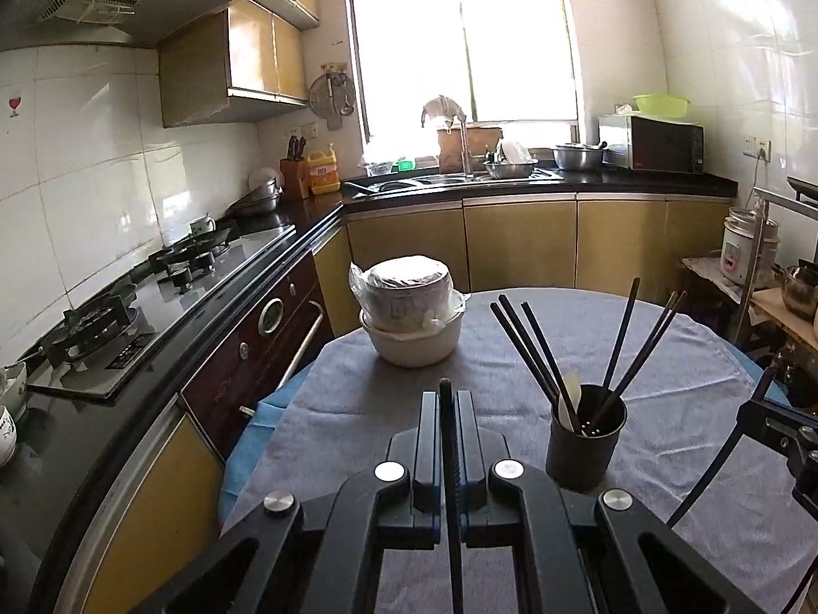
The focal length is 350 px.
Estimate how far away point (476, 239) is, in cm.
126.2
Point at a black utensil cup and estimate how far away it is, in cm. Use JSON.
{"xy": [576, 460], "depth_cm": 32.1}
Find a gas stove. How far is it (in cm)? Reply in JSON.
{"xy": [186, 278], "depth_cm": 56.4}
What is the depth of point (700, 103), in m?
1.18
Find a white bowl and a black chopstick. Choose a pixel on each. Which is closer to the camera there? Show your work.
White bowl: at (426, 348), depth ≈ 56.1 cm
Black chopstick: at (633, 291), depth ≈ 33.7 cm
Comparison: 33.7 < 56.1
Answer: black chopstick
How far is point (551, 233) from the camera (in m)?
1.25
